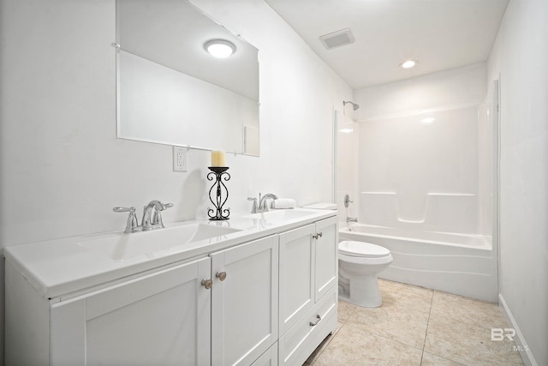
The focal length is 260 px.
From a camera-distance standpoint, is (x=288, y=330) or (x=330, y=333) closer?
(x=288, y=330)

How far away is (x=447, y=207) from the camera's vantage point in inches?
122

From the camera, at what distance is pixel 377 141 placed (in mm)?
3580

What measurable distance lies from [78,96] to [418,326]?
2434 millimetres

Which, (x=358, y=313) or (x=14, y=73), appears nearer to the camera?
(x=14, y=73)

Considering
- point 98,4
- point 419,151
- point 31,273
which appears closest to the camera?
point 31,273

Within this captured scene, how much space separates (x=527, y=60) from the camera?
1.51 m

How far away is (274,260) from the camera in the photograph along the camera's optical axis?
1.13 metres

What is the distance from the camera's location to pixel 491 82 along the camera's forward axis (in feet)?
8.29

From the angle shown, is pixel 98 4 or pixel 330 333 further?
pixel 330 333

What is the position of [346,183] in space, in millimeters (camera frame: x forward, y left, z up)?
(3250, -915, -11)

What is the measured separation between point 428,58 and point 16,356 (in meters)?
3.62

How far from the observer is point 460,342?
1.70 meters

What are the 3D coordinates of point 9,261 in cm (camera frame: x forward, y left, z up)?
(73, 75, -22)

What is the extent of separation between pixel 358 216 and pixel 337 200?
0.88 metres

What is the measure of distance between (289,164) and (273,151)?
0.84 feet

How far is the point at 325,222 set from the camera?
1.60m

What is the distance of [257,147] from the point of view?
69.2 inches

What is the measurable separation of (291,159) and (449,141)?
2.19 metres

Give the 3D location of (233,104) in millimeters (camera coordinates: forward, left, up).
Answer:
(1600, 253, 490)

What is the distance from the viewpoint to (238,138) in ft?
5.31

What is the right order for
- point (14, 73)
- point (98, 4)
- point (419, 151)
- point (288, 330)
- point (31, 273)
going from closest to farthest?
point (31, 273)
point (14, 73)
point (98, 4)
point (288, 330)
point (419, 151)

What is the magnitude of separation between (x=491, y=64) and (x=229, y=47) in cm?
265
